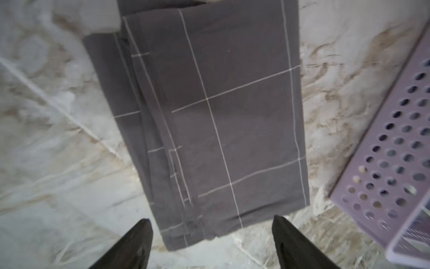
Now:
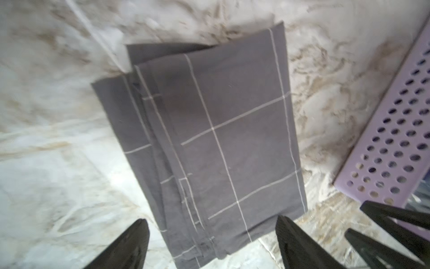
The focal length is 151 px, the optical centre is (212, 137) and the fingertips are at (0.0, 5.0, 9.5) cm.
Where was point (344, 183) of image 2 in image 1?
[340, 197]
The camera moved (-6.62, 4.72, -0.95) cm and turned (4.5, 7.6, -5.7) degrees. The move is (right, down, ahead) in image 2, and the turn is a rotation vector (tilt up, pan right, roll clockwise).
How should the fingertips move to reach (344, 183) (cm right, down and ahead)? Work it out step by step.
In image 1: (340, 197)
Lens distortion: small
Without the rotation = (340, 197) rotated by (-4.5, -7.6, 5.7) degrees = (306, 216)
Disparity in x = 306 − 344 = -38 px
Pixels from centre = 306 − 212 = 94 px
Depth = (focal length × move right − pixels from centre × move ahead) ÷ disparity = (151 × (-6.62) − 94 × (-0.95)) ÷ (-38) = (-999.62 − (-89.3)) ÷ (-38) = -910.32 ÷ (-38) = 24.0 cm
Right of the camera ≈ 21.0 cm
Down from the camera ≈ 6.8 cm
From the fingertips = (right, down, depth) − fingertips = (21.0, 6.8, 24.0) − (0.0, 5.0, 9.5) = (21.0, 1.8, 14.5) cm
If I closed now, would that point be between the fingertips? no
